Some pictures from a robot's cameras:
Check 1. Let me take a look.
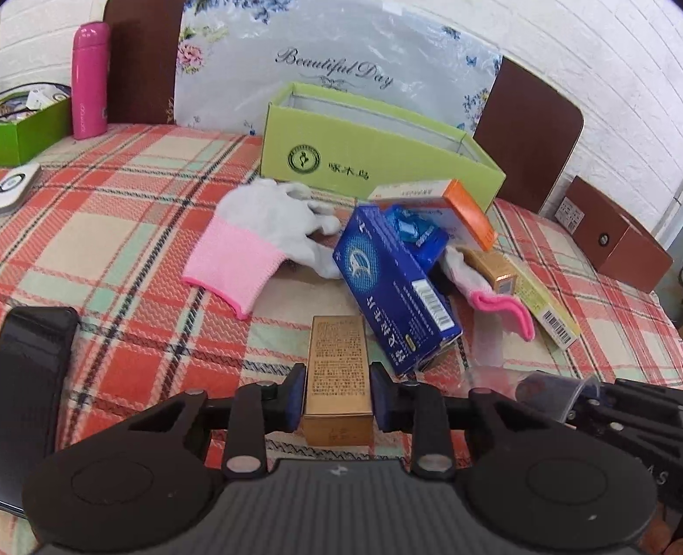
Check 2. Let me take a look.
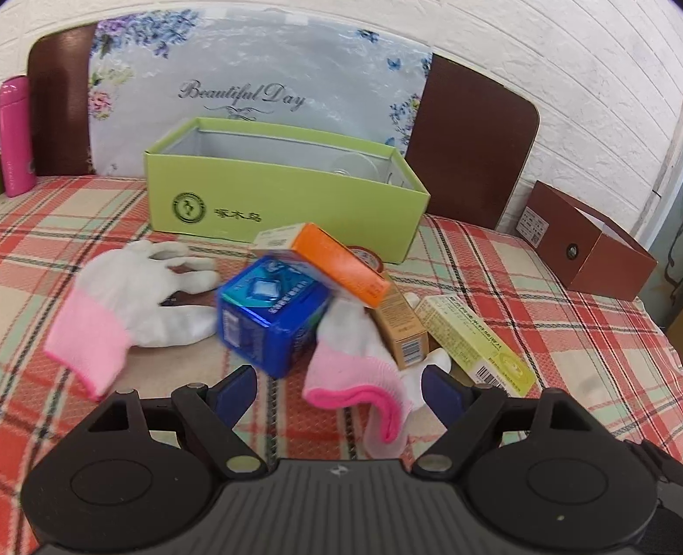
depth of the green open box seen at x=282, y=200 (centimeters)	29.3
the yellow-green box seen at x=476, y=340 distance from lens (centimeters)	24.5
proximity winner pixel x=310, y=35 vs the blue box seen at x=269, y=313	blue box seen at x=269, y=313
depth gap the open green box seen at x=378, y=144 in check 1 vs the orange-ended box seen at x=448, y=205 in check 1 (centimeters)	9.6
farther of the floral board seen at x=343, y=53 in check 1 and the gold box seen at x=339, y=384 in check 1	floral board
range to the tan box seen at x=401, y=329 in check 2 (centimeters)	21.2
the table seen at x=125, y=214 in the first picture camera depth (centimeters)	25.3
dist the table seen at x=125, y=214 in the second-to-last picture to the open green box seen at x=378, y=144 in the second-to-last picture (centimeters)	26.3
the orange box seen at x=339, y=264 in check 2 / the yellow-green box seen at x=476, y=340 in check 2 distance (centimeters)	14.1
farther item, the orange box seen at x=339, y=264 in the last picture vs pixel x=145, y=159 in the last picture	pixel x=145, y=159 in the last picture
